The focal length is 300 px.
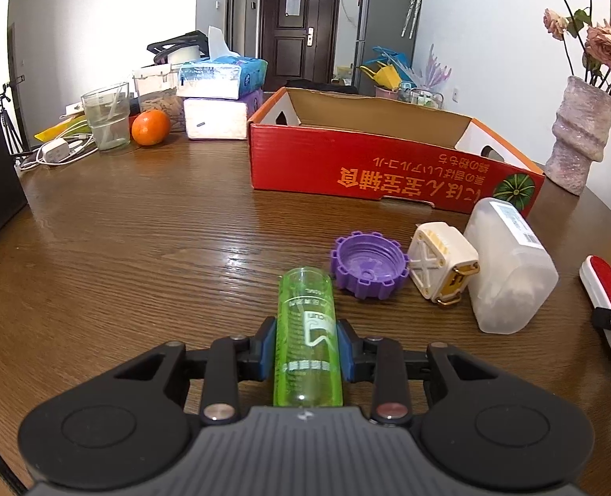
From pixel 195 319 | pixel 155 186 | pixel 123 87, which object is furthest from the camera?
pixel 123 87

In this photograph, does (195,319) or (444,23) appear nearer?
(195,319)

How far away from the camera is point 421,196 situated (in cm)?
28.8

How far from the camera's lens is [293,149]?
264mm

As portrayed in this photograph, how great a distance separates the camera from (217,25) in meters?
2.35

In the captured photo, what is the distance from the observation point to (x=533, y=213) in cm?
32.3

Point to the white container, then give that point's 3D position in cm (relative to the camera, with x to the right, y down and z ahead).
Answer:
[506, 266], at (12.2, 1.1, 15.0)

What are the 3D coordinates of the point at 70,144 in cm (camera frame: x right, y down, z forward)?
(-46.6, -20.8, 42.2)

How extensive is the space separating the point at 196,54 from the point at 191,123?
141mm

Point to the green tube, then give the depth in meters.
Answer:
(308,341), 0.123 meters

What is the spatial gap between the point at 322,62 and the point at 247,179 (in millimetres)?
4543

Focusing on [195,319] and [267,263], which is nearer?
[195,319]

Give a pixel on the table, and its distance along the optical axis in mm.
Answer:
[150,247], 224 mm

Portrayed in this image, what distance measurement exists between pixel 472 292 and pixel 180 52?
20.82 inches

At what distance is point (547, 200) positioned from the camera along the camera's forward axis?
0.37 m

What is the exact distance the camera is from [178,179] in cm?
31.4

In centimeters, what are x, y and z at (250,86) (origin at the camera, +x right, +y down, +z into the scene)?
(-8.4, -24.7, 40.0)

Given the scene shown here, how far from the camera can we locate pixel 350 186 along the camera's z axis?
0.29 m

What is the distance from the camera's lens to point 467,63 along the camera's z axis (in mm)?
1322

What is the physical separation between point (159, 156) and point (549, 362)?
49.4cm

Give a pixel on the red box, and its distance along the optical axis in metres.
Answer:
[387, 168], 0.269 metres
